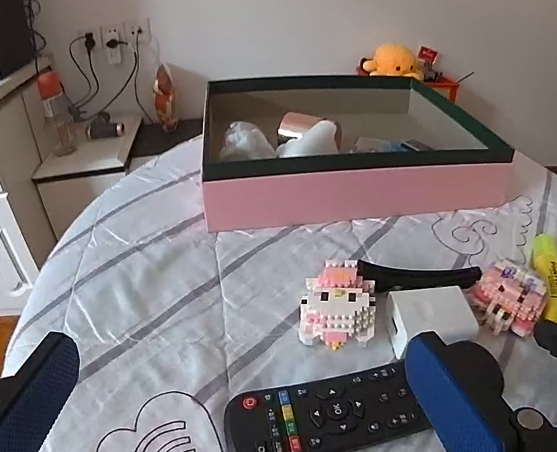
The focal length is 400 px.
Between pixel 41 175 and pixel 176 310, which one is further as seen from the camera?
pixel 41 175

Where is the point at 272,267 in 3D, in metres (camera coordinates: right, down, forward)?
(-0.004, 0.030, 0.279)

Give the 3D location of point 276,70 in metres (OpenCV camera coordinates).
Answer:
(0.001, -0.557, 1.338)

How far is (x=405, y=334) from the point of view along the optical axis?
207 millimetres

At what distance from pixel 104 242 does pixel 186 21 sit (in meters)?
1.142

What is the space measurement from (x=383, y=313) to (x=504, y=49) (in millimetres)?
1708

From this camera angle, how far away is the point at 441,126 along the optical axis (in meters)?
0.441

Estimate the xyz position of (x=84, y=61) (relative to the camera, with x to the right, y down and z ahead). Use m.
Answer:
(-0.664, -0.577, 1.170)

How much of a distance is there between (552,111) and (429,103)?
5.703 feet

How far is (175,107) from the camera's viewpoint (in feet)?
4.159

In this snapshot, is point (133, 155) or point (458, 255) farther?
point (133, 155)

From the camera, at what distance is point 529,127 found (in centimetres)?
165.5

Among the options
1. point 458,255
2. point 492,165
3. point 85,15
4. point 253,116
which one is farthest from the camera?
point 85,15

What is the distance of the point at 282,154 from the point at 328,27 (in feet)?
3.790

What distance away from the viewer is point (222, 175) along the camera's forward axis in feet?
0.947

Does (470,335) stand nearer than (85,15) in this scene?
Yes

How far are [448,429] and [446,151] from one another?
0.883ft

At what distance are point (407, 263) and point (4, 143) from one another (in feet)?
3.339

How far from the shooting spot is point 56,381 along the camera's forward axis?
8.7 centimetres

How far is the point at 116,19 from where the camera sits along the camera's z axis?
3.689 ft

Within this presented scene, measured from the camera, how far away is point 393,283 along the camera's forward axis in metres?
0.256

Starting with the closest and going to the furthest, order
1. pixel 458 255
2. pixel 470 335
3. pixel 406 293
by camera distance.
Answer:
pixel 470 335
pixel 406 293
pixel 458 255

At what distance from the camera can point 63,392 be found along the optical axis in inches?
3.53
